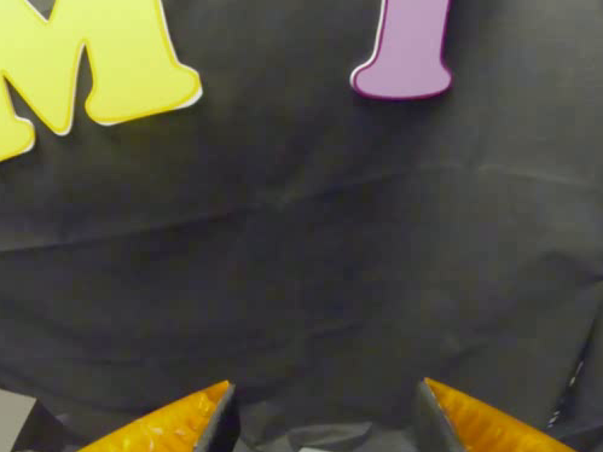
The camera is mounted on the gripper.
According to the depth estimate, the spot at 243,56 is 0.40 meters from the camera.
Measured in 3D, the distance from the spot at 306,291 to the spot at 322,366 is 0.23 meters.
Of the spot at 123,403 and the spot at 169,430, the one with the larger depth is the spot at 123,403.
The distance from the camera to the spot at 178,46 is 0.39 meters.
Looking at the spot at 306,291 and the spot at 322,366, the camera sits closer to the spot at 306,291.
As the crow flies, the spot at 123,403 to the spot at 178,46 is 0.85 meters.
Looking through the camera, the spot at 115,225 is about 0.51 meters away.
